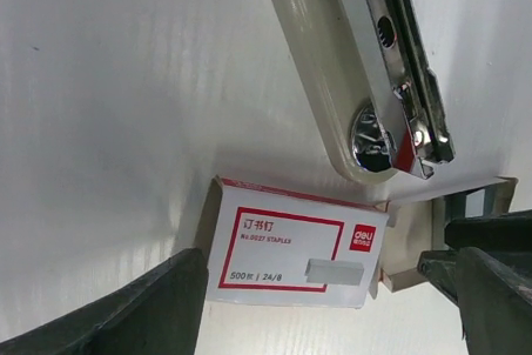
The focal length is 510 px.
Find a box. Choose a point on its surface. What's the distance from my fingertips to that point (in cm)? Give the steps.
Where the fingertips would meet: at (330, 257), depth ~ 14.9 cm
Box: at (289, 242), depth ~ 16.9 cm
Ahead = object depth - fingertip depth = 16.9 - 14.9 = 2.0 cm
Right of the fingertips ~ -1.4 cm
Down from the fingertips ~ -0.2 cm
Total distance = sqrt(ahead**2 + right**2 + down**2) = sqrt(2.0**2 + (-1.4)**2 + (-0.2)**2) = 2.4 cm
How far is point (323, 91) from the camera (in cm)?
16.7
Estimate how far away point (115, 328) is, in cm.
8.7
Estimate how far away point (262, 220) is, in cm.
16.2
